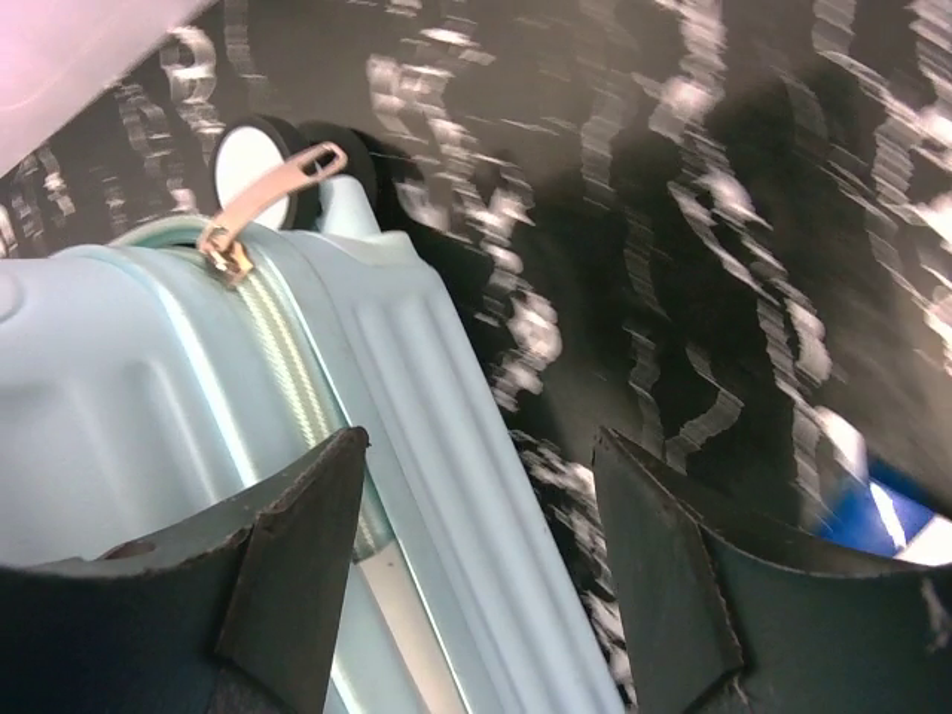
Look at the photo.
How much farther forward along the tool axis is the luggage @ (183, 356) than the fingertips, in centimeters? 1.1 cm
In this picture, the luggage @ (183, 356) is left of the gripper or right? left
